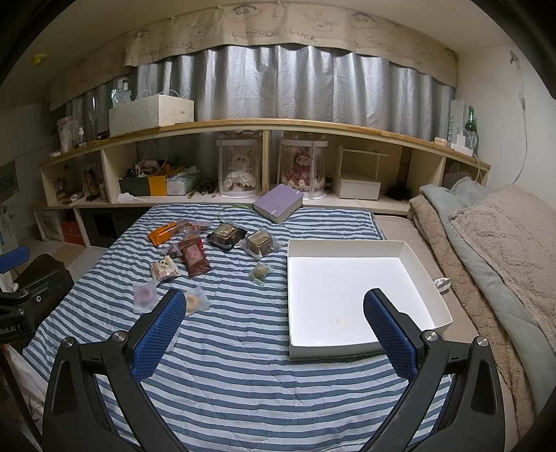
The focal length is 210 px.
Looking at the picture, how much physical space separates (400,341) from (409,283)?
44.0 cm

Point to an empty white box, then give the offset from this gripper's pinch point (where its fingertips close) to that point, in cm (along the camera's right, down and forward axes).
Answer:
(351, 289), offset (15.8, 8.9, 27.8)

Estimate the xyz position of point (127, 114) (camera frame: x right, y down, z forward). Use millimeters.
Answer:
(-556, -430, 587)

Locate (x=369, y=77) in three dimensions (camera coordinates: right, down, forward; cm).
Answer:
(42.5, -67.1, 70.9)

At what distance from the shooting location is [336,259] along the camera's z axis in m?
0.485

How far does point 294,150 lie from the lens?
2.430ft

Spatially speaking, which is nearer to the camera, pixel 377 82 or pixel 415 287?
pixel 415 287

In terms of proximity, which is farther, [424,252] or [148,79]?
[148,79]

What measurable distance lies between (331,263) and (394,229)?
1.027ft

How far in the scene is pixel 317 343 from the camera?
308 millimetres

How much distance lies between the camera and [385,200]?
0.782 metres

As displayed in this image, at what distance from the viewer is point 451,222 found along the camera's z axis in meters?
0.462

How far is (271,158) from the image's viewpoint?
0.757 m

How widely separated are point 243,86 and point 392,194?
31.89 inches

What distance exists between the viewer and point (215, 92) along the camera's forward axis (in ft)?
2.606

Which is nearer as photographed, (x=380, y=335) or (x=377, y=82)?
(x=380, y=335)

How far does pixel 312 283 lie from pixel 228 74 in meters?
0.892

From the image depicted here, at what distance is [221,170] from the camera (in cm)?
73.9
